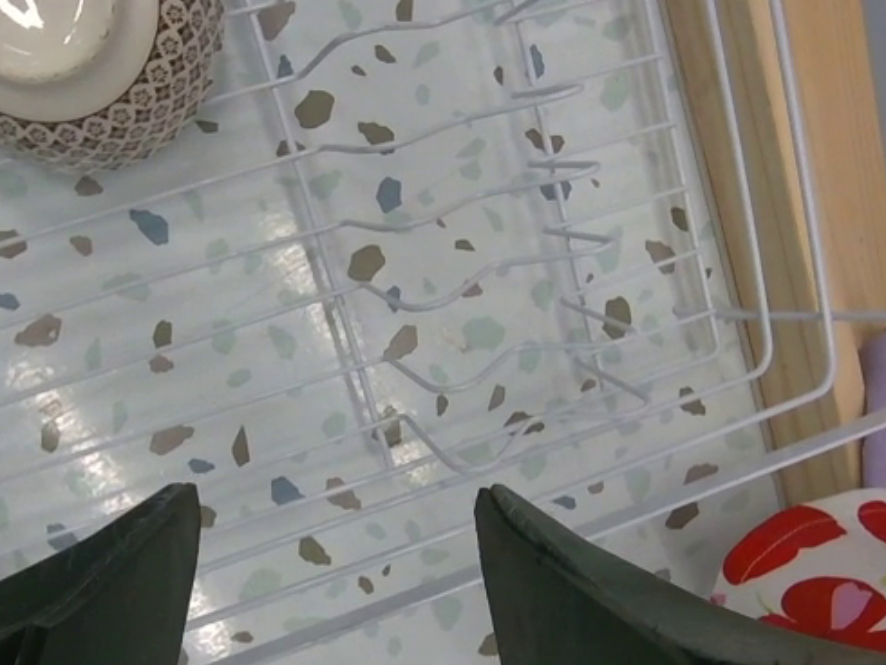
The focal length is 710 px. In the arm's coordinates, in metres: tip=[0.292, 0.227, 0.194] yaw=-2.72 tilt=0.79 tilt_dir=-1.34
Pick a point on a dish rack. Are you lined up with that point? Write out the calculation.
Dish rack: pixel (418, 273)
Going straight down, the gripper lands at: (266, 410)
Error right in the image ~ 0.071 m
Error up in the image ~ 0.063 m
Image right, in the arm's axes = (cos(yaw), sin(yaw)) = (cos(-2.72), sin(-2.72)) = (-0.912, -0.409)
Image up, in the arm's axes = (-sin(yaw), cos(yaw)) = (0.409, -0.912)
Move = error right * image right + error up * image up = 0.071 * (-0.912, -0.409) + 0.063 * (0.409, -0.912) = (-0.039, -0.086) m
Goal = tip + move = (0.292, 0.227) + (-0.039, -0.086) = (0.253, 0.141) m
Distance to move = sqrt((-0.039)**2 + (-0.086)**2) = 0.094 m
Lined up (within 0.02 m)? 0.094 >= 0.02, so no
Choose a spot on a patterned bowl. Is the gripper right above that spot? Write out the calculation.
Patterned bowl: pixel (80, 65)
Going straight down, the gripper lands at: (266, 410)
Error right in the image ~ -0.063 m
Error up in the image ~ 0.116 m
Image right, in the arm's axes = (cos(yaw), sin(yaw)) = (cos(-2.72), sin(-2.72)) = (-0.912, -0.409)
Image up, in the arm's axes = (-sin(yaw), cos(yaw)) = (0.409, -0.912)
Move = error right * image right + error up * image up = -0.063 * (-0.912, -0.409) + 0.116 * (0.409, -0.912) = (0.105, -0.080) m
Goal = tip + move = (0.292, 0.227) + (0.105, -0.080) = (0.397, 0.147) m
Distance to move = sqrt(0.105**2 + (-0.080)**2) = 0.132 m
Lined up (within 0.02 m)? 0.132 >= 0.02, so no
